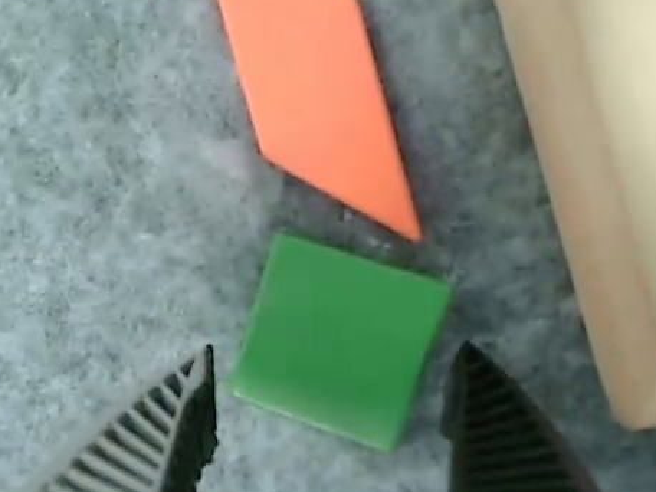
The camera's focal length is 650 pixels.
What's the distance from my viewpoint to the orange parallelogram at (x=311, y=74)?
Looks like 12.5cm.

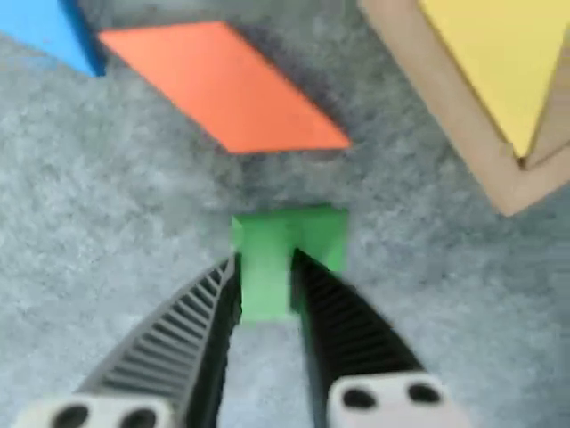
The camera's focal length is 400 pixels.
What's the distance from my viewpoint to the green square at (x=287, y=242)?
Looks like 12.4cm.

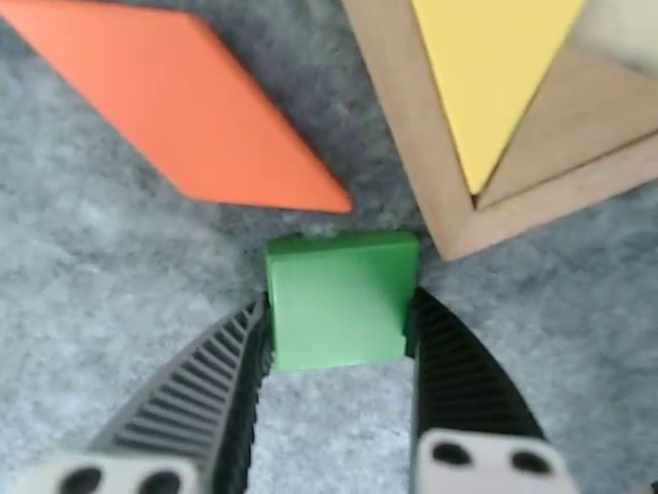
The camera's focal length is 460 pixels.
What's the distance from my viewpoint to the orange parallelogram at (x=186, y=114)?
Looks like 8.8cm.

